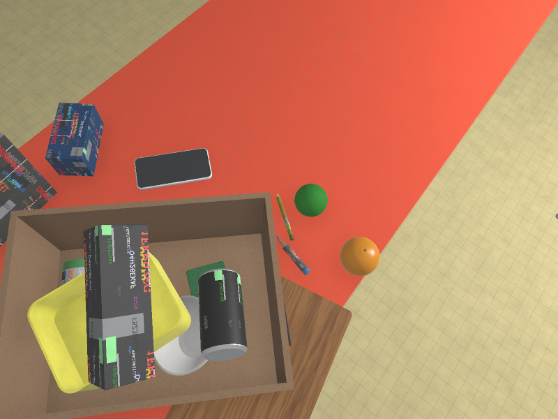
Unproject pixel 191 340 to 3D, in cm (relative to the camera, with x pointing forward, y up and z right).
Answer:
(70.2, -21.9, -14.7)

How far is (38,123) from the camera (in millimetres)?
1817

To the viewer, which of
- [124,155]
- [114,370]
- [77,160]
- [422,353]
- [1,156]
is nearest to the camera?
[114,370]

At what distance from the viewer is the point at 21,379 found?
61.5 cm

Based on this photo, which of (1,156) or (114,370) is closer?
(114,370)

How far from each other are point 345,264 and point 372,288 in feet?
2.992

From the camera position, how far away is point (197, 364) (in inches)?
26.18

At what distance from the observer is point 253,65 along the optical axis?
1.012 m

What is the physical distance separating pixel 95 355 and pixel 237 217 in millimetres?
312

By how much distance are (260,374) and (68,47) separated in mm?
1917

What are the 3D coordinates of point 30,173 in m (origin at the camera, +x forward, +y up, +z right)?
(0.748, 0.064, -0.444)

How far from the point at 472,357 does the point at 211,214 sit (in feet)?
4.272

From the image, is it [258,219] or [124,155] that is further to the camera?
[124,155]

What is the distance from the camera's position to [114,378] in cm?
54.0

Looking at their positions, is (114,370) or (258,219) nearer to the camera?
(114,370)

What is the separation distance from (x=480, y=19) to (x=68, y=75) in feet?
5.622

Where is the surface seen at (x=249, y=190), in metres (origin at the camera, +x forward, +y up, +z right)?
(0.877, 0.040, -0.062)

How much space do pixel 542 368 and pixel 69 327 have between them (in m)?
1.642

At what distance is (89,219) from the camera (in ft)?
2.235

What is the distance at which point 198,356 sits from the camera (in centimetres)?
68.6

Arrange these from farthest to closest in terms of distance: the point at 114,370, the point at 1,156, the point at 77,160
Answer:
1. the point at 77,160
2. the point at 1,156
3. the point at 114,370

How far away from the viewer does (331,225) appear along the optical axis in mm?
860

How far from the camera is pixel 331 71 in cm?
102.4
